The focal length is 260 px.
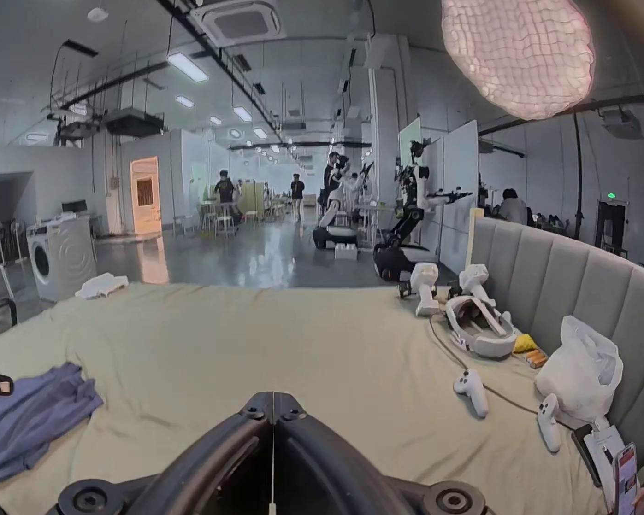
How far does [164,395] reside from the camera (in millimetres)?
436

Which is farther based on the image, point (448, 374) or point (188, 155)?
point (188, 155)

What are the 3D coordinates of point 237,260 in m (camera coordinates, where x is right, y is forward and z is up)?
(-1.221, 3.650, -0.041)

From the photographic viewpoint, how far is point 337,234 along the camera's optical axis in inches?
159.83

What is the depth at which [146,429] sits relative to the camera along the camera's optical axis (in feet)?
1.110

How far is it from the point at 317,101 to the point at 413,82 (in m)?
3.230

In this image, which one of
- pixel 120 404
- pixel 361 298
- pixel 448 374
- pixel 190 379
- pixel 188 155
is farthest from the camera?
pixel 188 155

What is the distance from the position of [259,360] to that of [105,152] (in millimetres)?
8308

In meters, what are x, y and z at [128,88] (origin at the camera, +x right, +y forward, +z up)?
(-5.260, 5.159, 5.187)

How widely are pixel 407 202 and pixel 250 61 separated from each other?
6.427 m

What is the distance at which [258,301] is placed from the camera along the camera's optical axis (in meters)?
0.994

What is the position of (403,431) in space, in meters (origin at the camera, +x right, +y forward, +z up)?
(0.168, 0.410, -0.319)

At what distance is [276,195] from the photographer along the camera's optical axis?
7.293 metres

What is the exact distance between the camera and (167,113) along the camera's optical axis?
6204mm

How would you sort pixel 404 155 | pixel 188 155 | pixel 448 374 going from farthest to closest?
pixel 188 155 → pixel 404 155 → pixel 448 374

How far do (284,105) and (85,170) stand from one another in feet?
21.102

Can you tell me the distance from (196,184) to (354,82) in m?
5.314

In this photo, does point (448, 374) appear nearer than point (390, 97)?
Yes

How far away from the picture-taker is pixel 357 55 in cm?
571.2

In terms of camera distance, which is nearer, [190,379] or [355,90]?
[190,379]

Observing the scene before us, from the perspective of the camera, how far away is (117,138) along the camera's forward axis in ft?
18.771

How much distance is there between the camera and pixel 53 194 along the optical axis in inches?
165.92

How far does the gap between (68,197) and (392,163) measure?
8.593m
